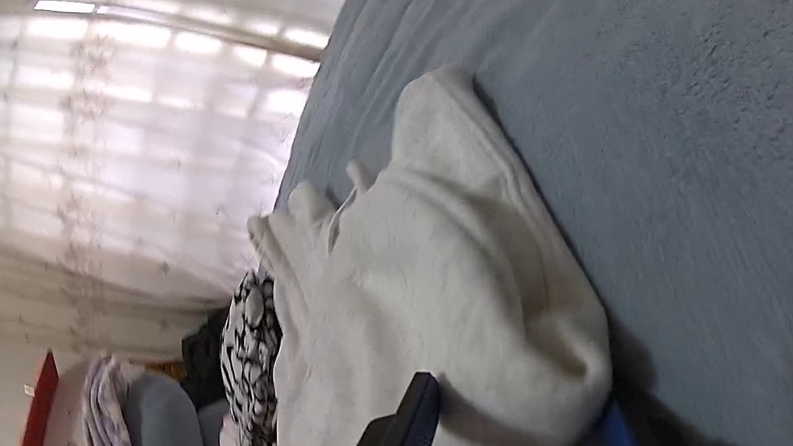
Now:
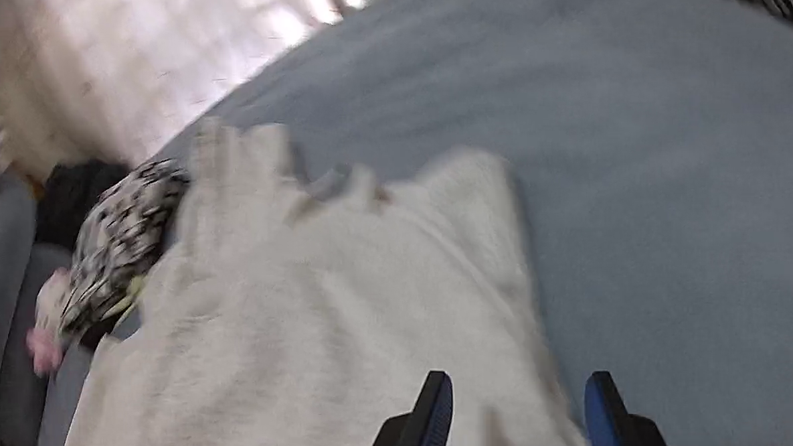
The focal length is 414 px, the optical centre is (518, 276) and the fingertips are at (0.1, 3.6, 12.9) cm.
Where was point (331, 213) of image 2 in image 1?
[343, 220]
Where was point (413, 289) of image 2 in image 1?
[414, 244]
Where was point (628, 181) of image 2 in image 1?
out of view
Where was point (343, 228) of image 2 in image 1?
[352, 225]
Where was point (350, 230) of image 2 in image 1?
[356, 222]
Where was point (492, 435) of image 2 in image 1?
[501, 390]
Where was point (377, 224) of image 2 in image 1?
[369, 202]
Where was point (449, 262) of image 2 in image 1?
[426, 202]
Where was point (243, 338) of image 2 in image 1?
[323, 376]
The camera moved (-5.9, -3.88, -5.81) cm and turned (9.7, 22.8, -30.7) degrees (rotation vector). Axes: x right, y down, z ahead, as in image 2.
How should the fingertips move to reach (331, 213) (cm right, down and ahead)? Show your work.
In image 1: (343, 220)
Lens distortion: large, but it has little effect on this depth
With the camera's turn undone = (343, 220) rotated by (-9.7, -22.8, 30.7) degrees = (169, 131)
Shift in x = 169 - 331 = -162 px
Pixels from centre = 169 - 518 = -349 px
Depth = (focal length · move right - pixels from centre · move ahead) / shift = (414 · (-5.9) - (-349) · (-5.81)) / (-162) = (-2442.6 - 2027.69) / (-162) = -4470.29 / (-162) = 27.6 cm
Right of the camera ≈ -13.5 cm
Down from the camera ≈ -4.5 cm
From the fingertips = (right, down, depth) - fingertips = (-13.5, -4.5, 27.6) - (0.1, 3.6, 12.9) = (-13.6, -8.1, 14.7) cm
Between the fingers? no
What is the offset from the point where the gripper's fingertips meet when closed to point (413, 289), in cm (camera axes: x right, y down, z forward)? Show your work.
In image 1: (414, 244)
Lens distortion: small
With the camera's turn undone = (414, 244) rotated by (-9.7, -22.8, 30.7) degrees = (239, 206)
Shift in x = 239 - 413 = -174 px
Pixels from centre = 239 - 518 = -279 px
Depth = (focal length · move right - pixels from centre · move ahead) / shift = (414 · (-5.9) - (-279) · (-5.81)) / (-174) = (-2442.6 - 1620.99) / (-174) = -4063.59 / (-174) = 23.4 cm
Right of the camera = (x - centre x) · depth / focal length = (413 - 518) · 23.4 / 414 = -5.9 cm
Down from the camera = (y - centre y) · depth / focal length = (289 - 276) · 23.4 / 414 = 0.7 cm
From the fingertips = (right, down, depth) - fingertips = (-5.9, 0.7, 23.4) - (0.1, 3.6, 12.9) = (-6.0, -2.9, 10.5) cm
Between the fingers? no
